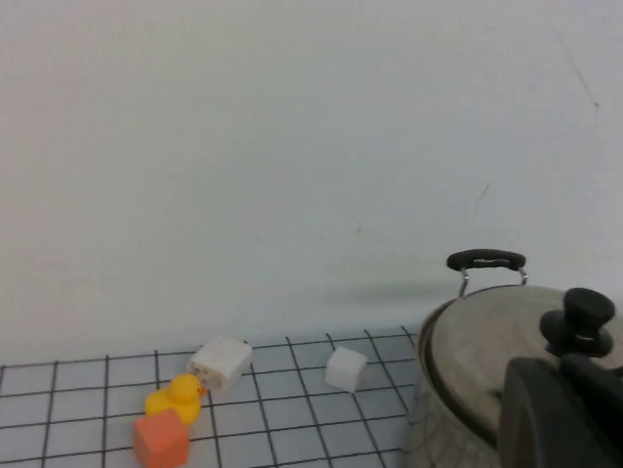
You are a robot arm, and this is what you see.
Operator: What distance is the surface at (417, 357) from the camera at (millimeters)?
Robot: 520 millimeters
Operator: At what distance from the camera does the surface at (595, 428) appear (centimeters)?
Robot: 8.4 centimeters
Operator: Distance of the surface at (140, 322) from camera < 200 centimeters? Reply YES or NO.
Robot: YES
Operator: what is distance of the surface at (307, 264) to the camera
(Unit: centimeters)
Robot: 70.6 centimeters
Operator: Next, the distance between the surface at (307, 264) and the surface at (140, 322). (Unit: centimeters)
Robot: 19.6 centimeters
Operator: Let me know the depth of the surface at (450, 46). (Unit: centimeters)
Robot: 61.6 centimeters
